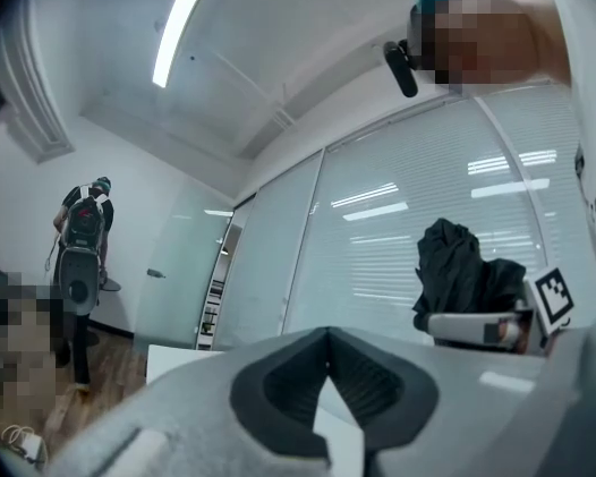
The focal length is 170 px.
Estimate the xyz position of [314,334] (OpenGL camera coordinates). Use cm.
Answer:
(0.9, -5.6, -9.1)

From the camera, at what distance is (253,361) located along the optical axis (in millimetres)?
65

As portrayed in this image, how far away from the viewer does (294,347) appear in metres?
0.077

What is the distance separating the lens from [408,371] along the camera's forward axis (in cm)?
4.8

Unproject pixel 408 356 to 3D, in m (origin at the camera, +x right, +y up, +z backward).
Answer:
(0.048, -0.053, -0.057)

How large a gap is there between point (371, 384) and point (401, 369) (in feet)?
0.065

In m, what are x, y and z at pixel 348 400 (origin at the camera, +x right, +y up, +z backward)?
(0.027, -0.095, -0.074)

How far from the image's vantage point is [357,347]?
7.1cm

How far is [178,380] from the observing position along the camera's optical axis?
0.049 meters

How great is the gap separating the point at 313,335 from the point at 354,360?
0.027 m

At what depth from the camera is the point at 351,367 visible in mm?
72

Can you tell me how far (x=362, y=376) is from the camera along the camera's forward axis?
65mm

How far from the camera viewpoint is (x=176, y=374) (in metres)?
0.052

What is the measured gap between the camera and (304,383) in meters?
0.073

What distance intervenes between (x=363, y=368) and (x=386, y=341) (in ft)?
0.064
